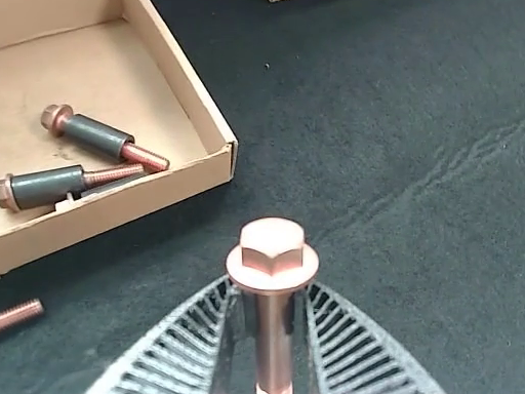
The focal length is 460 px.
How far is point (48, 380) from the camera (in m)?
0.224
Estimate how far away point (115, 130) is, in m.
0.272
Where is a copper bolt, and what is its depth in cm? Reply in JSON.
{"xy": [30, 309], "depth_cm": 23.4}
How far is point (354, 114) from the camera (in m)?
0.339
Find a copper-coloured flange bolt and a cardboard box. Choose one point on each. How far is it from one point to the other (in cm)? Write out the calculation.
Copper-coloured flange bolt: at (89, 132), depth ≈ 26.9 cm
Cardboard box: at (83, 40), depth ≈ 31.2 cm
Difference in the image plane ≈ 7.4 cm
Depth difference = 31.2 - 26.9 = 4.3 cm
Straight-line distance = √(difference in the image plane² + depth difference²) = √(7.4² + 4.3²) = 8.6 cm
